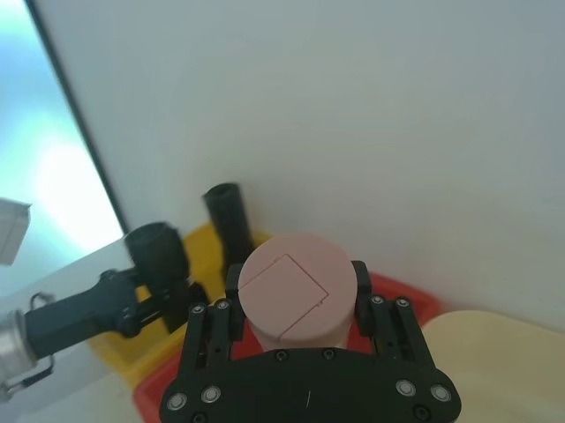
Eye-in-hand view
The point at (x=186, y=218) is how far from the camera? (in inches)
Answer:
The camera is 25.8 inches from the point at (x=186, y=218).
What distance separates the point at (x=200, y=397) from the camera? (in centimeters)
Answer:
Somewhere near 10.4 centimeters.
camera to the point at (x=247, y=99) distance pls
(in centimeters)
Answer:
The point at (x=247, y=99) sits about 40.2 centimeters away.
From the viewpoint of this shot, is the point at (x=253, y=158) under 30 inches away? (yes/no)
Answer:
yes
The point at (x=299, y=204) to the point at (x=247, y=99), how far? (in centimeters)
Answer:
Roughly 13.8 centimeters.
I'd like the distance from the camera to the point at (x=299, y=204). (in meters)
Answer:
Close to 0.421 meters.
